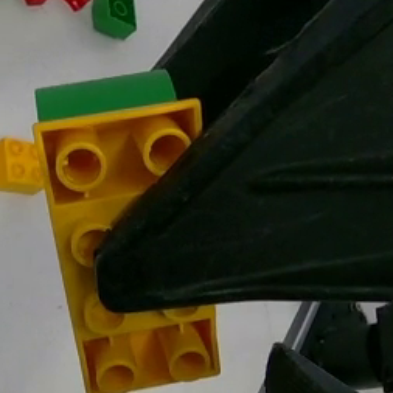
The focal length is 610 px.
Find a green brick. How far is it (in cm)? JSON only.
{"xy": [106, 95], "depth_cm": 12.0}
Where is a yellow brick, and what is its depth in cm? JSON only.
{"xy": [79, 198], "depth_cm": 11.4}
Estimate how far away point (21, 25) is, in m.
0.463
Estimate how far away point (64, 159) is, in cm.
11.1
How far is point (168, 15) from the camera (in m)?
0.591
